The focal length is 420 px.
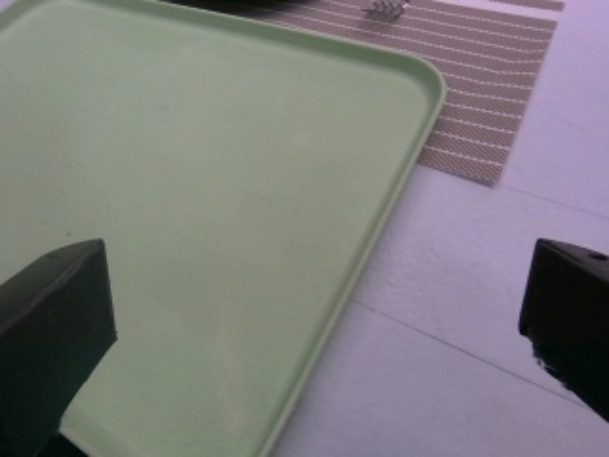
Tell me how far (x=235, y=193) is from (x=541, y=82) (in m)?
0.195

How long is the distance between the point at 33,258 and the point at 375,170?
0.642 ft

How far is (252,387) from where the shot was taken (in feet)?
0.576

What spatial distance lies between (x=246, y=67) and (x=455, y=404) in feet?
0.783

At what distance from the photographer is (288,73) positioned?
0.277 metres

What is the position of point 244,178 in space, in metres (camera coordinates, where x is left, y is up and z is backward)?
(0.035, 0.029, -0.235)

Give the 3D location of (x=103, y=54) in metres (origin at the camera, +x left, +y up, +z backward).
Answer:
(0.157, 0.137, -0.313)

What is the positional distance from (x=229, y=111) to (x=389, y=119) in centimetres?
10.0

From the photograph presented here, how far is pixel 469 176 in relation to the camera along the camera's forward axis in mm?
226

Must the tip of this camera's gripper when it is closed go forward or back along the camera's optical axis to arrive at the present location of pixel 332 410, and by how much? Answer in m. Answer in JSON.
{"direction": "forward", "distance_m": 0.058}

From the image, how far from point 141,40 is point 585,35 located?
0.311m

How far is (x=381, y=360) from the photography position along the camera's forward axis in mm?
180

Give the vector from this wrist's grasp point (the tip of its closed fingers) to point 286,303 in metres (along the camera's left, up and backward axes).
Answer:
(0.010, -0.029, -0.081)

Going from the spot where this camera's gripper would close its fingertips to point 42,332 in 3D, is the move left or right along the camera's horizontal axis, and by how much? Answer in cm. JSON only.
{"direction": "left", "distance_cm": 4.3}

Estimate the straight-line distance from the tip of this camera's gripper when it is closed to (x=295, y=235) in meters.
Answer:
0.100

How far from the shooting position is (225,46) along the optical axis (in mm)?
300

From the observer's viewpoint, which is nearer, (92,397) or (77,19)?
(92,397)

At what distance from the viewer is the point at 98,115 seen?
0.907ft

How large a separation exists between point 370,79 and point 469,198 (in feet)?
0.337

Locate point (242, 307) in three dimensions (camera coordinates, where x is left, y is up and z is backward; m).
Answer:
(0.030, -0.037, -0.195)

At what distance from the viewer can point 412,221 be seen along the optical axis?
0.704ft

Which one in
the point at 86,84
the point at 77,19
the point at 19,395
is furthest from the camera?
the point at 77,19

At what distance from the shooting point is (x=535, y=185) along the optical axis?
0.723ft

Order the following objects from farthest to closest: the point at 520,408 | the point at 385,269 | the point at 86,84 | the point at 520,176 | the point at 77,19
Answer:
1. the point at 77,19
2. the point at 86,84
3. the point at 520,176
4. the point at 385,269
5. the point at 520,408

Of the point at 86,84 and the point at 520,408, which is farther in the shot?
the point at 86,84

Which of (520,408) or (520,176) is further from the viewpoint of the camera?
(520,176)

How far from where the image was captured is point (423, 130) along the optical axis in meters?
0.232
